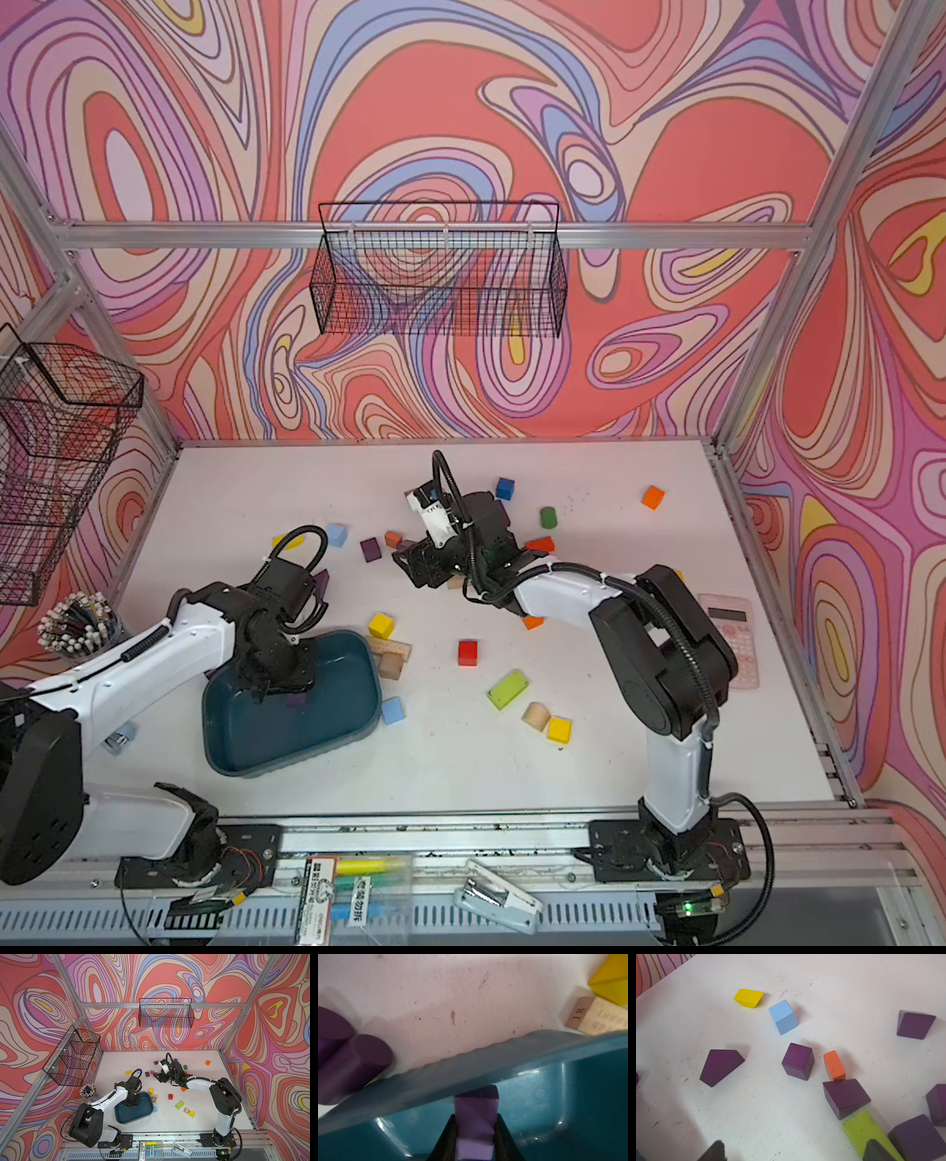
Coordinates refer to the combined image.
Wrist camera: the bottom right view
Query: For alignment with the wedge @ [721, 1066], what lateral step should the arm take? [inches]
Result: left: 4.0 inches
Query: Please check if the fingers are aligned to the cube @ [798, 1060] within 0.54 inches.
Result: no
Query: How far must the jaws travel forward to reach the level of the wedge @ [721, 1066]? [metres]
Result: 0.152 metres
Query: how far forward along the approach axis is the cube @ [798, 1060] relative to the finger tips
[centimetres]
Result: 12.8 centimetres
